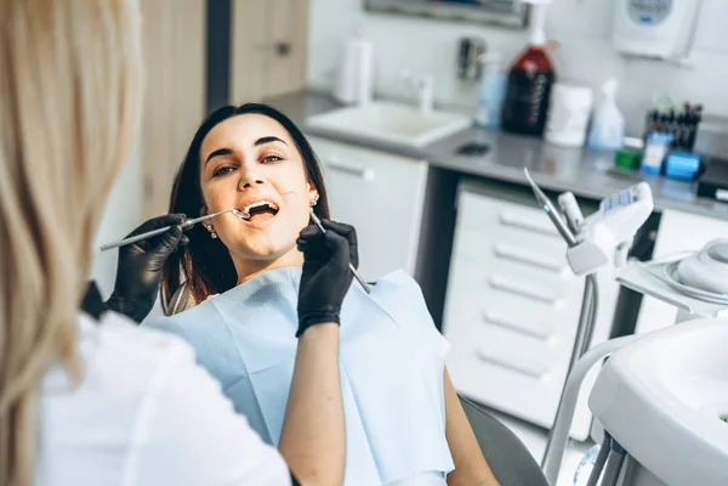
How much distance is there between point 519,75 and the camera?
2.59 metres

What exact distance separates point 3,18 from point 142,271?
1.79 ft

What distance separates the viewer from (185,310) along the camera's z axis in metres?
1.22

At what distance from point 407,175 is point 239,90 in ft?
3.61

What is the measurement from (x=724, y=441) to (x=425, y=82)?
206 cm

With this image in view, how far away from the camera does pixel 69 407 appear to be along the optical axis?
69 centimetres

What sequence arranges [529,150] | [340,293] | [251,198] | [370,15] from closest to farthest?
1. [340,293]
2. [251,198]
3. [529,150]
4. [370,15]

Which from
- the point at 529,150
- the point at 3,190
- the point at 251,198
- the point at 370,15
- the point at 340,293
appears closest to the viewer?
the point at 3,190

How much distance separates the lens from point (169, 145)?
320 centimetres

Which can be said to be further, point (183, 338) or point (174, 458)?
point (183, 338)

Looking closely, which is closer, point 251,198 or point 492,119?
point 251,198

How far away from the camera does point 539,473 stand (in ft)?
4.26

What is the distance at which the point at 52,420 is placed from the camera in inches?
27.1

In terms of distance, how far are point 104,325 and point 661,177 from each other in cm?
190

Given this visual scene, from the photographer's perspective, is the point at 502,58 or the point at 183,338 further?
the point at 502,58

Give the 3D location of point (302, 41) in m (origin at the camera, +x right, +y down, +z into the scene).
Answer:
(-0.25, -0.83, 3.12)

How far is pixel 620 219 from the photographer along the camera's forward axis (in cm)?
131

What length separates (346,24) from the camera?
9.92 feet

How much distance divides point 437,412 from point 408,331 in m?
0.14

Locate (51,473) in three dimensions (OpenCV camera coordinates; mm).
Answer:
(-286, 211, 695)

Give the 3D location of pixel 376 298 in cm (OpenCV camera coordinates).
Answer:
(2, 9, 129)

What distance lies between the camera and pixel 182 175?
130cm

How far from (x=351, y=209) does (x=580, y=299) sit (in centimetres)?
76
